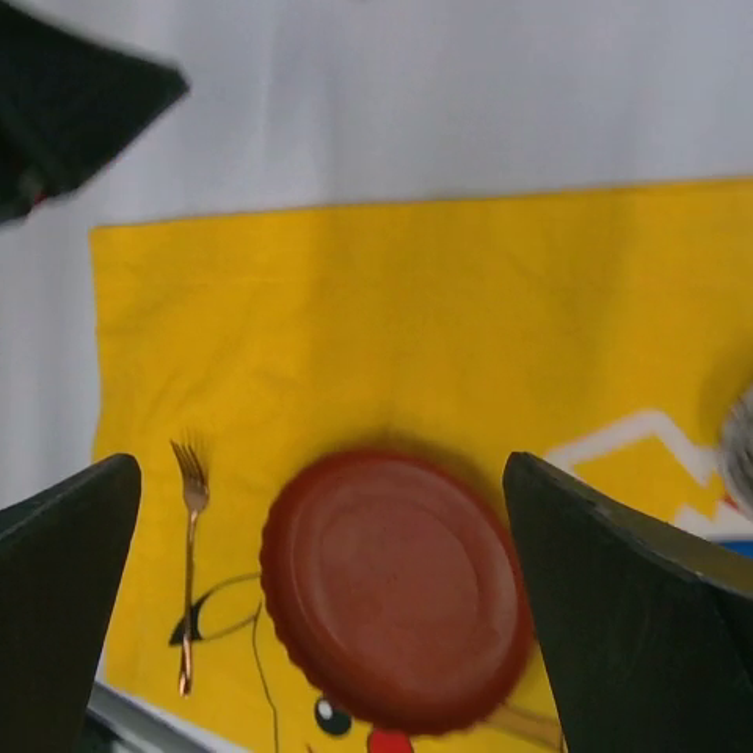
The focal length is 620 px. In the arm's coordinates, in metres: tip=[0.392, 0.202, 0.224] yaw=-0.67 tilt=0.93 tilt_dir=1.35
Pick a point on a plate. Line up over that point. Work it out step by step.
Plate: at (396, 587)
Spot straight below the gripper: (517, 399)
Error right in the picture ≈ -0.071 m
Error up in the picture ≈ -0.119 m
Picture right, in the arm's axes = (cos(yaw), sin(yaw)) = (cos(-0.67), sin(-0.67)) = (0.784, -0.621)
Picture up, in the arm's axes = (-sin(yaw), cos(yaw)) = (0.621, 0.784)
Move = error right * picture right + error up * picture up = -0.071 * (0.784, -0.621) + (-0.119) * (0.621, 0.784) = (-0.130, -0.049) m
Target = tip + move = (0.392, 0.202) + (-0.130, -0.049) = (0.262, 0.153) m
Length of the move = sqrt((-0.130)^2 + (-0.049)^2) = 0.139 m
Lined up before moving (within 0.02 m)? 0.139 >= 0.02, so no
